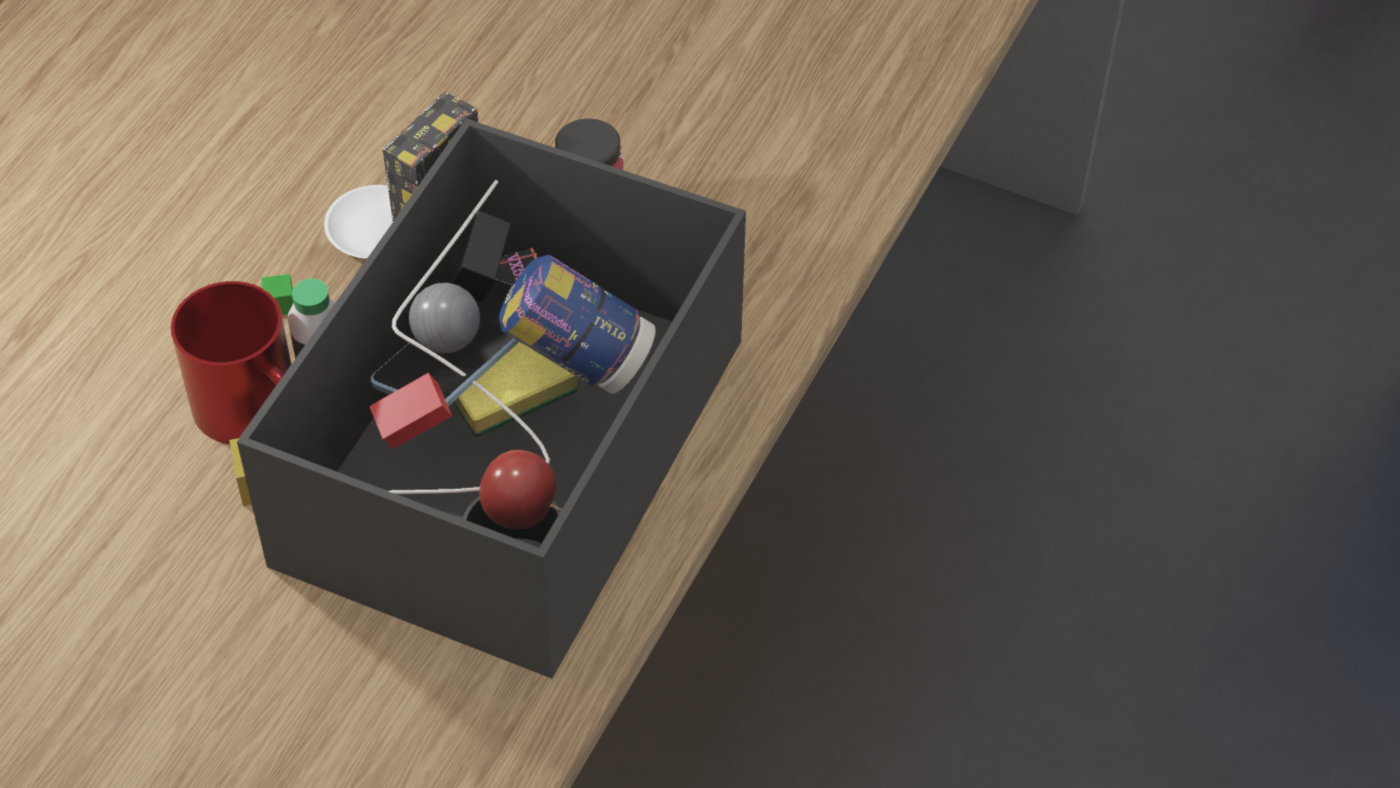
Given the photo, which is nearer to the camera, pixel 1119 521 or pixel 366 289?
pixel 366 289

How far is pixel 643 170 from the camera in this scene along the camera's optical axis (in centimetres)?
220.3

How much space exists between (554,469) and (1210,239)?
1364 mm

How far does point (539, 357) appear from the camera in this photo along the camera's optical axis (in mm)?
1928

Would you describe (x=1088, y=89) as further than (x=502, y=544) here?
Yes

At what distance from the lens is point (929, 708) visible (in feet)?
8.599

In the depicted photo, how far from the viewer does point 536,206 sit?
204.4 centimetres

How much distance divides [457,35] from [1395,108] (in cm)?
149.5

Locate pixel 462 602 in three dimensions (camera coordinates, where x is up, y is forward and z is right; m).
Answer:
(-0.162, 1.827, -0.185)

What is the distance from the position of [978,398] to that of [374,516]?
1261mm

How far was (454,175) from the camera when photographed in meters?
2.005

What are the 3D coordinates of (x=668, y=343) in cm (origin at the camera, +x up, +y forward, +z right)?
(4.0, 185.3, -2.5)

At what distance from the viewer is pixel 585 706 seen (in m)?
1.843

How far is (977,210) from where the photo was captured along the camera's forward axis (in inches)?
121.68

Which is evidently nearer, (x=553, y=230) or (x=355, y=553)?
(x=355, y=553)

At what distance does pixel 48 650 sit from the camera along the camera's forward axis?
6.135ft

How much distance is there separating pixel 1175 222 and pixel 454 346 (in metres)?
1.454
